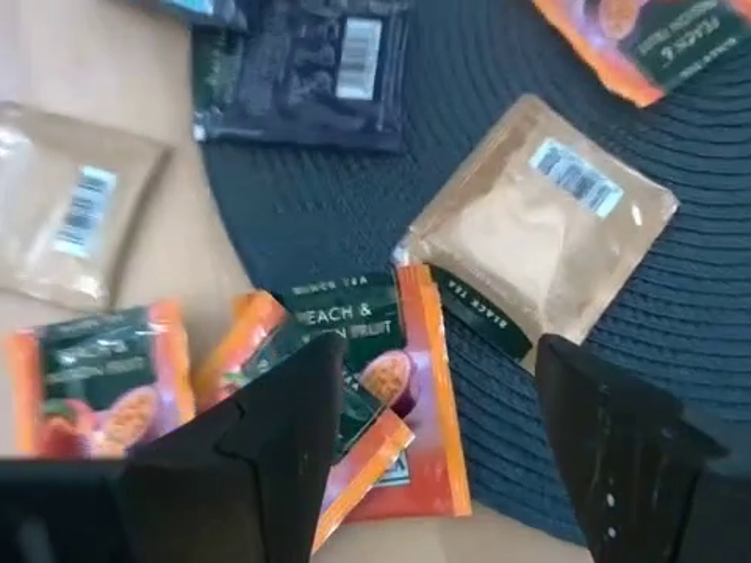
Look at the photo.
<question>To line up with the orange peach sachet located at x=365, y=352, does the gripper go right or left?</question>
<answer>Left.</answer>
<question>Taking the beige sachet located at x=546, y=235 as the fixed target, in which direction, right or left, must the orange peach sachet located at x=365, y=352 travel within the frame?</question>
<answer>Right.</answer>
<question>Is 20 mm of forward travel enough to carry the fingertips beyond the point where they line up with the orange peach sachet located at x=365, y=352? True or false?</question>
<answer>False.</answer>
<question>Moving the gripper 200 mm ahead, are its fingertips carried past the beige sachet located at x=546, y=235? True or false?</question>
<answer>True.</answer>
